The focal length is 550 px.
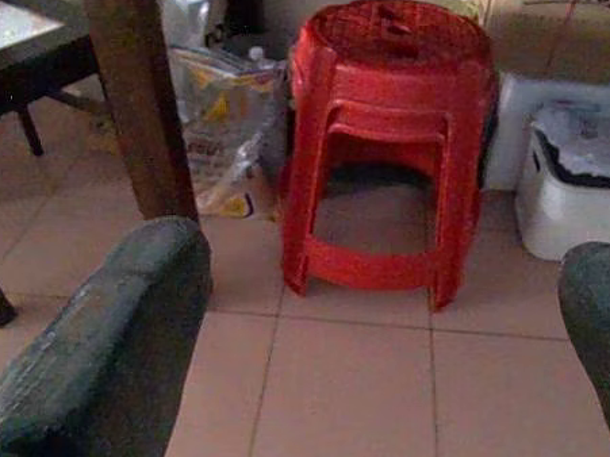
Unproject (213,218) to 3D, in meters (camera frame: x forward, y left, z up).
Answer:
(1.156, 0.186, 0.021)

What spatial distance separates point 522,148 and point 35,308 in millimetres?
982

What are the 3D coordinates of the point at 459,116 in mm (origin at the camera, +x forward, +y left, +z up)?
(751, -216, 156)

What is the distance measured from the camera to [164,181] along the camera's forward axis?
795 millimetres

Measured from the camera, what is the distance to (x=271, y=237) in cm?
111.8

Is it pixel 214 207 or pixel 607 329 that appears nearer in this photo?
pixel 607 329

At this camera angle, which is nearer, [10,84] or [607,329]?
[607,329]

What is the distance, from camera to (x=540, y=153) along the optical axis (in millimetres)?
979

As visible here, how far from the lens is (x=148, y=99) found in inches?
27.30

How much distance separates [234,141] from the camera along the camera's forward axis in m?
1.05

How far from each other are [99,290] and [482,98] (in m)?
0.77

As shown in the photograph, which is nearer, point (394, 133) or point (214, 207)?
point (394, 133)

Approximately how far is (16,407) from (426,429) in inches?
33.61

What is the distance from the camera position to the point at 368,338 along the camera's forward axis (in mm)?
948

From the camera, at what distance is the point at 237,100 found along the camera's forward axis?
3.159 feet

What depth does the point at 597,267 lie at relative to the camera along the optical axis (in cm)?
8.8

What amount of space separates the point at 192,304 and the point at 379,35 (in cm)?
77.0

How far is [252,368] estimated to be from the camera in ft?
3.00

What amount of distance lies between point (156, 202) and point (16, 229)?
0.48 metres

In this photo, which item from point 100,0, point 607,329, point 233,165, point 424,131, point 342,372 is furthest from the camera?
point 233,165

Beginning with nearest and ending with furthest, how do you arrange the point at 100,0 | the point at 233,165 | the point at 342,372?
the point at 100,0 → the point at 342,372 → the point at 233,165

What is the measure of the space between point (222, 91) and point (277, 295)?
37.3 centimetres

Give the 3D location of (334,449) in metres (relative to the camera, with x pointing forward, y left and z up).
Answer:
(0.819, -0.045, -0.327)
